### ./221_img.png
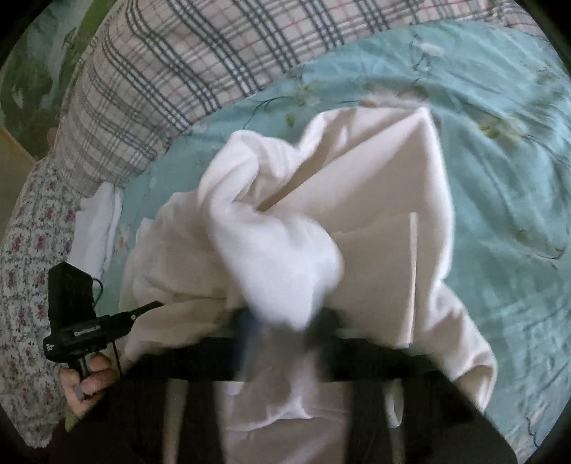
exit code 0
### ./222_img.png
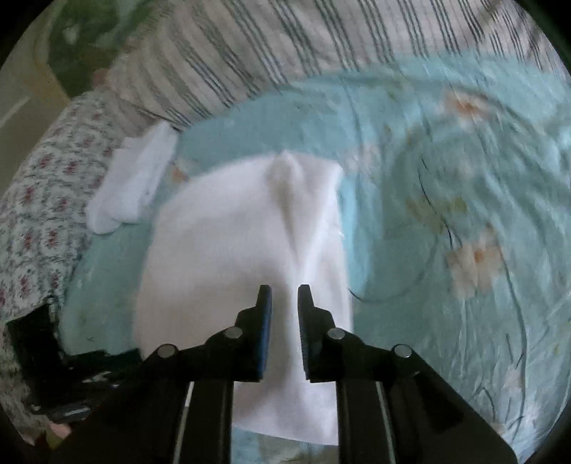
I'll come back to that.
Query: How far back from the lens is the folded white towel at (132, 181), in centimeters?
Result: around 46.6 cm
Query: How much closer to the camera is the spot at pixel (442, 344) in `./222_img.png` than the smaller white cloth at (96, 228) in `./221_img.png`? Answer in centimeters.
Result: 30.9 cm
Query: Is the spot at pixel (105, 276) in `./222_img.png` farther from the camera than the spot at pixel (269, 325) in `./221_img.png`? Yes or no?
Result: yes
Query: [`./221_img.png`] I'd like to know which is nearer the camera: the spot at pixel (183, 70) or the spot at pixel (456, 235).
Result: the spot at pixel (456, 235)
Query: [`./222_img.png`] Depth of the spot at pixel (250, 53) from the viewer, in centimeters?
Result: around 35.2 cm
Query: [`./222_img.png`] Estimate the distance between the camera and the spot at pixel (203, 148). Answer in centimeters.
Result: around 49.5 cm
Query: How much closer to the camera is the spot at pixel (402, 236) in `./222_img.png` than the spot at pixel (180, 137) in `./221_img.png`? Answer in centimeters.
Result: 15.3 cm
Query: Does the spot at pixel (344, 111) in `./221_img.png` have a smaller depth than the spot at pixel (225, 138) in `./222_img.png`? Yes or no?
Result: yes
